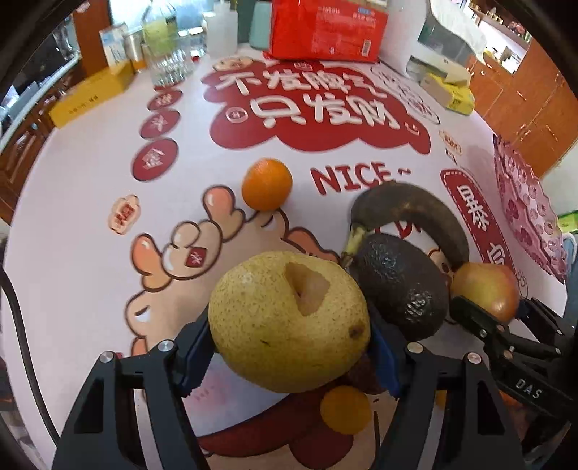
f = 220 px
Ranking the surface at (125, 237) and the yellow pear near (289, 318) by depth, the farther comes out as the surface at (125, 237).
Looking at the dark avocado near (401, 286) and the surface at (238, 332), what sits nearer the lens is the surface at (238, 332).
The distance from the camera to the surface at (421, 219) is 17 centimeters.
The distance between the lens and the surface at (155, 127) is 21 centimeters.
